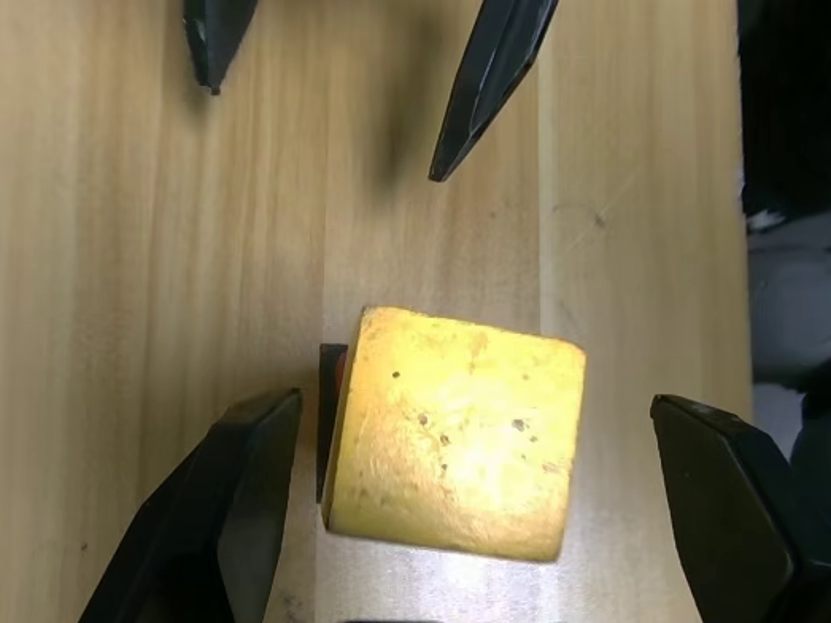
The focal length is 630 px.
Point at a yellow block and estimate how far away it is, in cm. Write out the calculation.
Location: (456, 429)
Edges: (337, 416), (575, 451)
Size in the image = √((575 - 337)² + (451 - 416)²) = 241 px
Physical size ≈ 3.8 cm
Depth = focal length × physical size / size in the image = 630 × 3.8 / 241 = 9.9 cm
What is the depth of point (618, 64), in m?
0.26
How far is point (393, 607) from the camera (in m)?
0.21
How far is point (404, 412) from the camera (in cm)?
9.7
